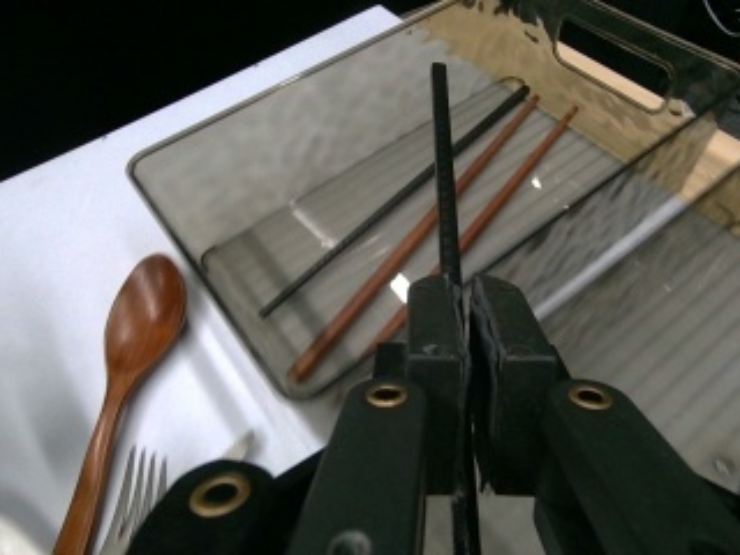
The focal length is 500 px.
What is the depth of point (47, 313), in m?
0.278
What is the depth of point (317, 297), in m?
0.272
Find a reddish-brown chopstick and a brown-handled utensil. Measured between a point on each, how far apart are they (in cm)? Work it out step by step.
Reddish-brown chopstick: at (306, 364), depth ≈ 24.8 cm
Brown-handled utensil: at (144, 320), depth ≈ 25.0 cm
Difference across the image ≈ 8.4 cm
Depth difference = 25.0 − 24.8 = 0.2 cm
Straight-line distance = √(difference across the image² + depth difference²) = √(8.4² + 0.2²) = 8.4 cm
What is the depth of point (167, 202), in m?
0.255
